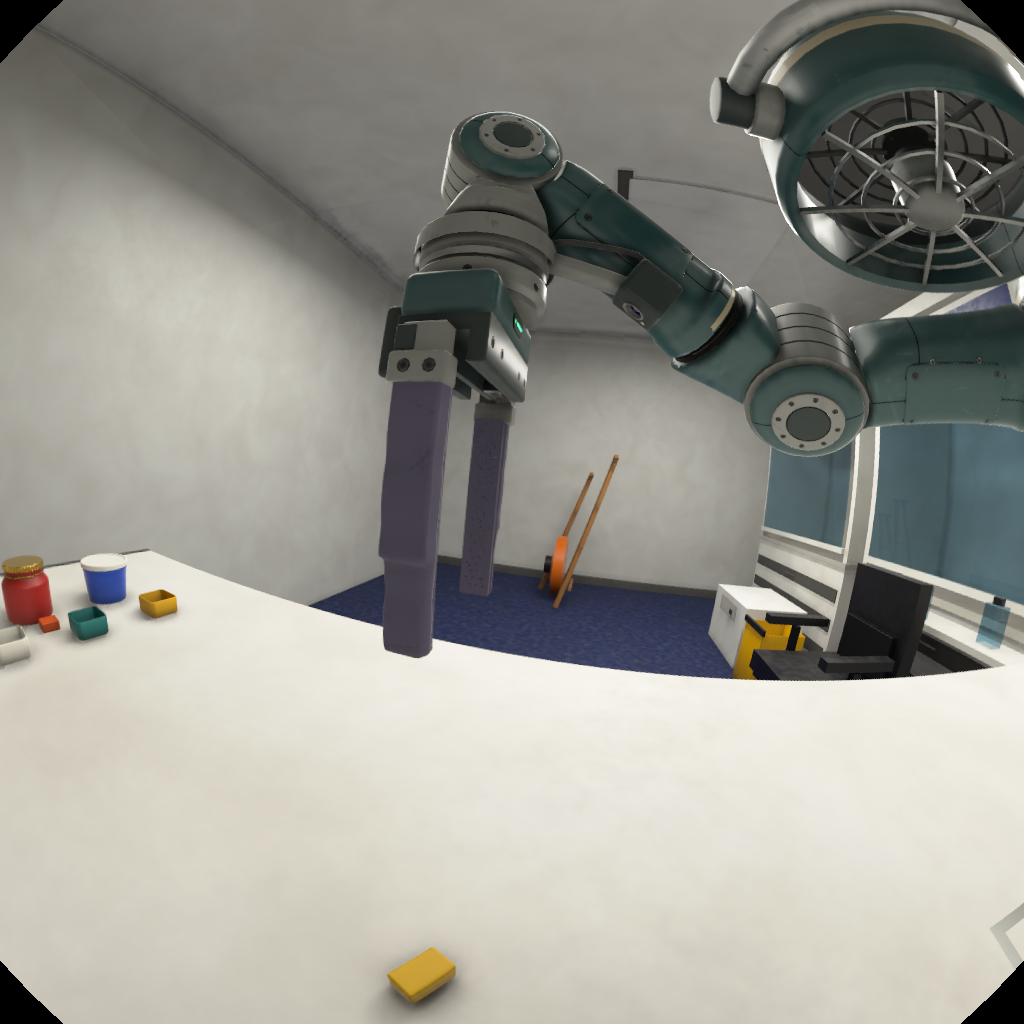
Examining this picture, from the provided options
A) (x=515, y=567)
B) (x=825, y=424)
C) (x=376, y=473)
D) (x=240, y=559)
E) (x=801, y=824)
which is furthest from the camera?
(x=515, y=567)

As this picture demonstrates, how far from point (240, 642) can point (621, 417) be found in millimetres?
4607

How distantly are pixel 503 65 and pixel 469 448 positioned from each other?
4.166 m

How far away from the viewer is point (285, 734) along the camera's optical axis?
0.335 meters

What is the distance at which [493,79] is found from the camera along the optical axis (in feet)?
3.618

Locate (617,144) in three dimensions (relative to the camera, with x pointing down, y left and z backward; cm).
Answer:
(-191.4, -54.9, -147.9)

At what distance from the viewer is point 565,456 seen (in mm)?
4755

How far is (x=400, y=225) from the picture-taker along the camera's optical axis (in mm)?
2469

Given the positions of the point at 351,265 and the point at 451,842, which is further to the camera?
the point at 351,265

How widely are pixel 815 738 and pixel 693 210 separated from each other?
2.755m

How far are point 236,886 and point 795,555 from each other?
3.890m

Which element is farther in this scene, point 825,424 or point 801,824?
point 801,824

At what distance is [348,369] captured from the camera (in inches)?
123.82

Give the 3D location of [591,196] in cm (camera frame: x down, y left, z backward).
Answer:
(-16.0, -4.0, -16.3)

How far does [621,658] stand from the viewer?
8.802 feet

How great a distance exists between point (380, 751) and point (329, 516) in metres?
3.174

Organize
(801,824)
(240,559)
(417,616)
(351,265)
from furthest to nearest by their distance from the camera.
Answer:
(351,265)
(240,559)
(801,824)
(417,616)

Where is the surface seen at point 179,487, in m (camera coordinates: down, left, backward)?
(-0.133, 1.799, -1.709)

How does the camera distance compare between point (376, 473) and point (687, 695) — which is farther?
point (376, 473)

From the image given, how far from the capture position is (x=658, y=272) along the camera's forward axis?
0.513 feet

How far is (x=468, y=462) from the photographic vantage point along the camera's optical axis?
5000 millimetres

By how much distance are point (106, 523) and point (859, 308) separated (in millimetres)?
5318

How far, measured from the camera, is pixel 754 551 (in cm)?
435.2
